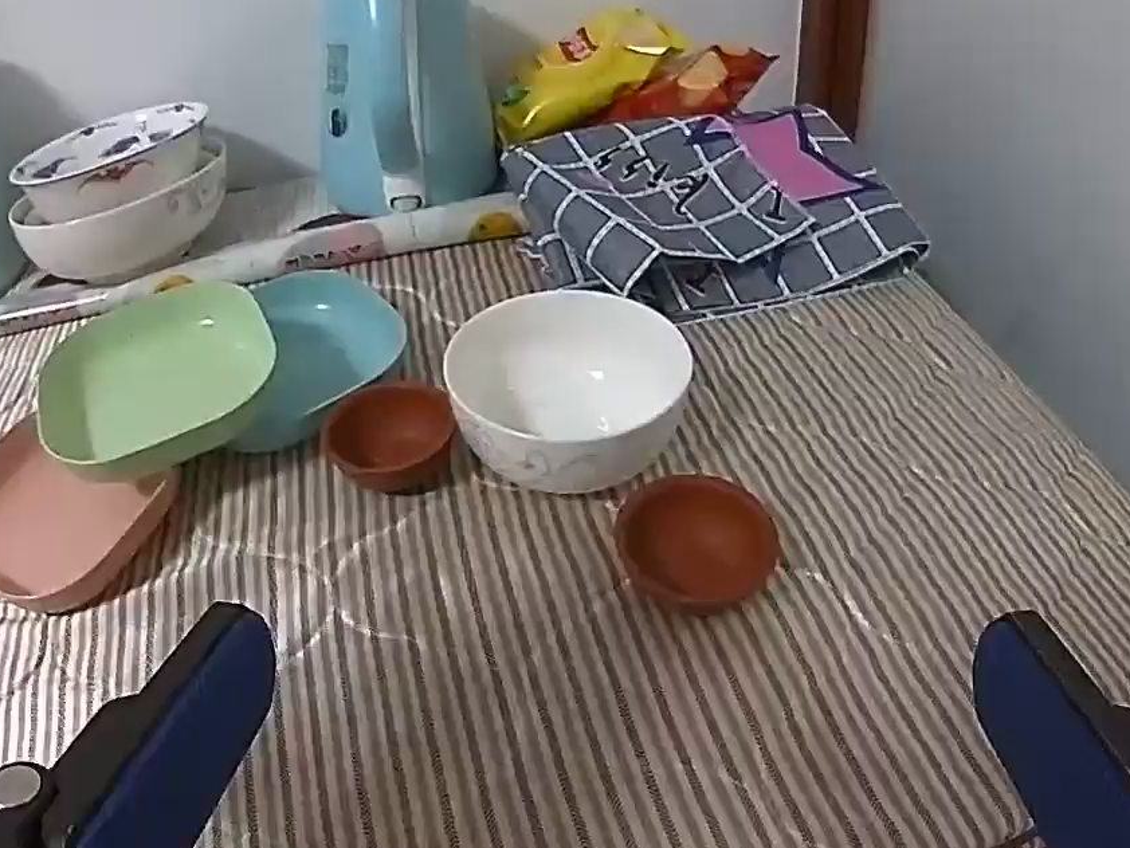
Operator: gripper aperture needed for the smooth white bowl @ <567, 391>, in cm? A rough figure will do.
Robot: 12 centimetres
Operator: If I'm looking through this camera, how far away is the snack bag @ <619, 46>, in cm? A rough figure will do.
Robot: 67 centimetres
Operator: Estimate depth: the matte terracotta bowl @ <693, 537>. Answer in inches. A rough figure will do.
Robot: 15 inches
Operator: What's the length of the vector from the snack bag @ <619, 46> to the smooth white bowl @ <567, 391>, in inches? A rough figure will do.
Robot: 14 inches
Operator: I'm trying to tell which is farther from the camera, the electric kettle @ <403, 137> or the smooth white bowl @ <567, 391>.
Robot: The electric kettle
